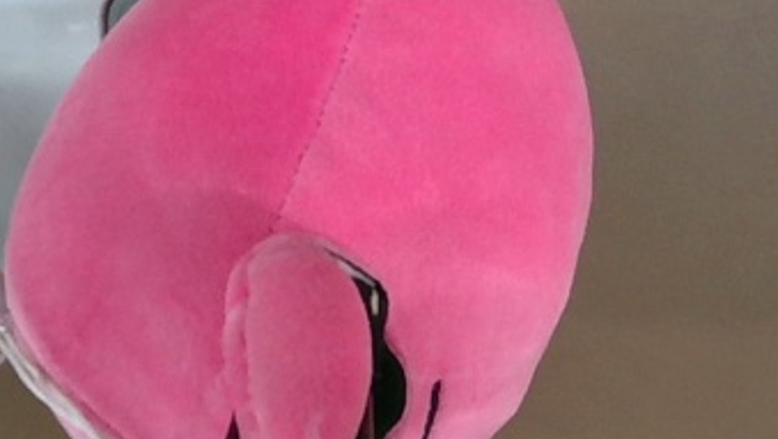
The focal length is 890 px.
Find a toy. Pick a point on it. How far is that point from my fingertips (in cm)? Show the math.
Where the fingertips would meet: at (305, 433), depth ≈ 16.4 cm
Toy: at (329, 129), depth ≈ 16.9 cm
Forward = object depth - fingertip depth = 16.9 - 16.4 = 0.5 cm
Right of the fingertips ≈ 0.4 cm
Down from the fingertips ≈ -5.6 cm
Straight-line distance = √(forward² + right² + down²) = √(0.5² + 0.4² + (-5.6)²) = 5.6 cm
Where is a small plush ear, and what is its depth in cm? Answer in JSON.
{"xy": [299, 345], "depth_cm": 12.7}
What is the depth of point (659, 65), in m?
0.481
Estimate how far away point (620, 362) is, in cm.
52.9
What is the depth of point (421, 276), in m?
0.163
